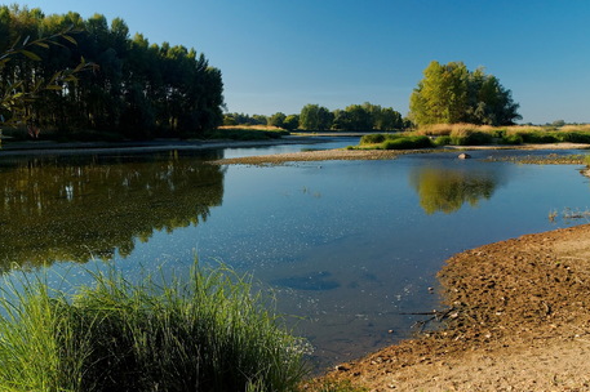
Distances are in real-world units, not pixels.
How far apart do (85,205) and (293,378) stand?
13.3 meters

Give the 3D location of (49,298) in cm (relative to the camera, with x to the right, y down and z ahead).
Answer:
(-180, 75, 307)

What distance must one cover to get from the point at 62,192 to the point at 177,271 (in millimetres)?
11883

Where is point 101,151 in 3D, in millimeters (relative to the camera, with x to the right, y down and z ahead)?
(-19978, -4593, 43333)

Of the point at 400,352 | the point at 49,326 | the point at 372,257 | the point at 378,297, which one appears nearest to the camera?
the point at 49,326

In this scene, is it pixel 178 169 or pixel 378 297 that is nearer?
pixel 378 297

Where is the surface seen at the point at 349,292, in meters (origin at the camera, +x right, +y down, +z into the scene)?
(0.87, 1.55, 7.02)

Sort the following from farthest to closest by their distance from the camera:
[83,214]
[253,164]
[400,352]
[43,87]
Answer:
[253,164] → [83,214] → [400,352] → [43,87]

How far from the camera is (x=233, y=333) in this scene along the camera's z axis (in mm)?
3209

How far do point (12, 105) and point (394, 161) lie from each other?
33.0 meters

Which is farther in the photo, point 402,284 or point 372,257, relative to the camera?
point 372,257

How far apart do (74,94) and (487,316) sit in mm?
54557

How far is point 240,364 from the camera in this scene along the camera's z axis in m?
3.10

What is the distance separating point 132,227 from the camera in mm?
11338

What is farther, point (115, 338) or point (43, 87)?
point (115, 338)

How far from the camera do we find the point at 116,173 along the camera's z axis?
79.1 feet

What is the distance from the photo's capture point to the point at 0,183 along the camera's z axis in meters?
19.5

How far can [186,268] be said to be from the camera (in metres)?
7.84

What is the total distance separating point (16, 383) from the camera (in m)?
2.76

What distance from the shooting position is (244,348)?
3.14 metres

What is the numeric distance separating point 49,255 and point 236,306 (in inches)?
272

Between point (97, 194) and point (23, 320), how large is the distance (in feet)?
49.7

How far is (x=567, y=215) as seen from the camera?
41.8ft
